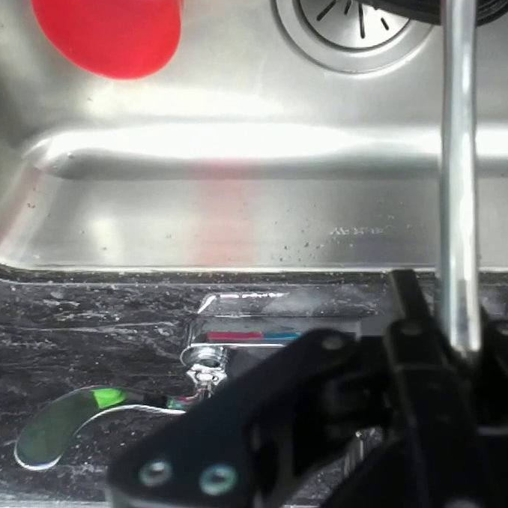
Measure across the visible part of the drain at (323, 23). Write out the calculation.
Actual span ~ 9.8 cm
Edges: (274, 3), (404, 57)
Apparent span = sqrt((404 - 274)**2 + (57 - 3)**2) = 141 px
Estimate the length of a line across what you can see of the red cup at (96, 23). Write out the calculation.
Actual span ~ 7.5 cm
Edges: (39, 23), (180, 23)
Apparent span = 180 - 39 = 141 px
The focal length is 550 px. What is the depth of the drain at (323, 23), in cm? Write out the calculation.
Depth = focal length * actual span / apparent span = 550 * 9.8 / 141 = 38.2 cm
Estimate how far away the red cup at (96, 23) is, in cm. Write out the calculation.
Depth = focal length * actual span / apparent span = 550 * 7.5 / 141 = 29.3 cm
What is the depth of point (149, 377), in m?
0.439
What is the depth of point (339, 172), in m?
0.437
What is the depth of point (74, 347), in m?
0.416
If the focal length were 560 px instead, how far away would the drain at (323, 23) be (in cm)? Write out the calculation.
Depth = focal length * actual span / apparent span = 560 * 9.8 / 141 = 38.9 cm
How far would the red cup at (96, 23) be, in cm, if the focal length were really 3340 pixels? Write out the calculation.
Depth = focal length * actual span / apparent span = 3340 * 7.5 / 141 = 177.7 cm
